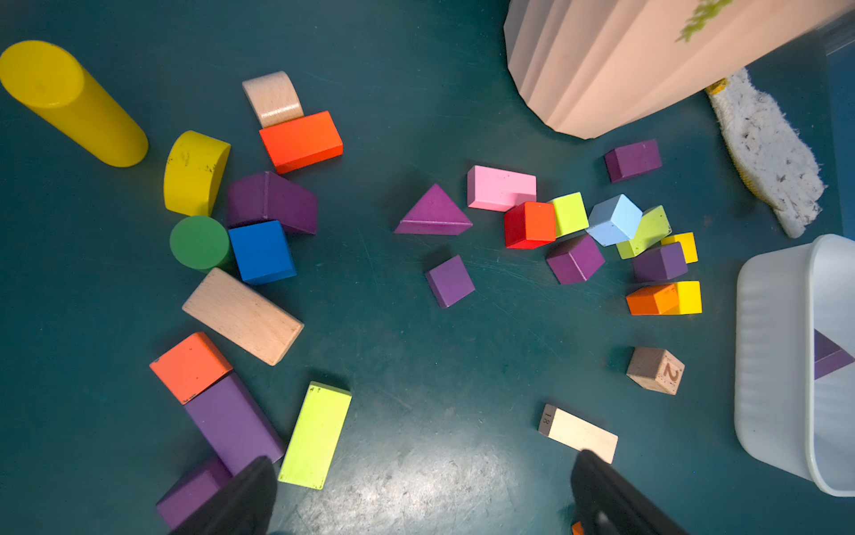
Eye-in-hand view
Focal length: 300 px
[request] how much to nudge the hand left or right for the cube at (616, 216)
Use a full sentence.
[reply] Centering the tool tip on the cube at (616, 216) calls for a sideways translation of 173 millimetres right.
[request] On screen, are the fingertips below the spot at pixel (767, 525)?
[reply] No.
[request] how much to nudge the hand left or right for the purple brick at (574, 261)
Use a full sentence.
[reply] Centering the tool tip on the purple brick at (574, 261) calls for a sideways translation of 129 millimetres right.
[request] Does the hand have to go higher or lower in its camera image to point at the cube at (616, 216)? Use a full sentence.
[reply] Per the wrist feed, pointing the jaws at the cube at (616, 216) needs a move up.
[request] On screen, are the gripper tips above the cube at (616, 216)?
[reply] No.
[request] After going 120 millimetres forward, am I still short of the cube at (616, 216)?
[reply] Yes.
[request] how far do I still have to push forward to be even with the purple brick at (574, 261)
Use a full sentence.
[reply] Only counting the approach direction, the purple brick at (574, 261) is forward of the fingertip plane by 172 millimetres.
